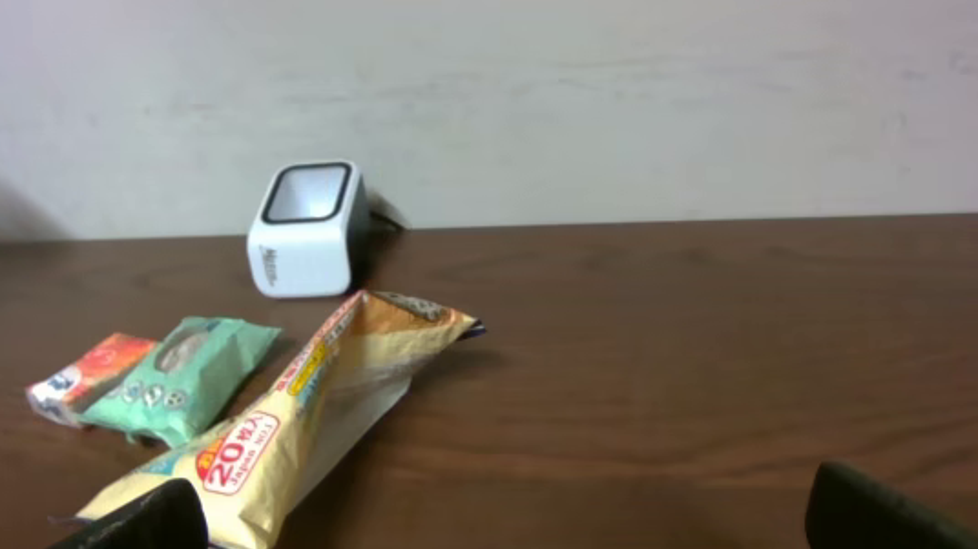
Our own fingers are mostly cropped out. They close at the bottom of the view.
Along the tool axis, the teal packet sits beyond the tool tip by 23 centimetres.
Along the tool axis, the yellow snack bag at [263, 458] sits beyond the tool tip by 13 centimetres.
In the photo, the teal packet is found to the left of the gripper.
Centering the tool tip on the yellow snack bag calls for a sideways translation of 10 centimetres left.
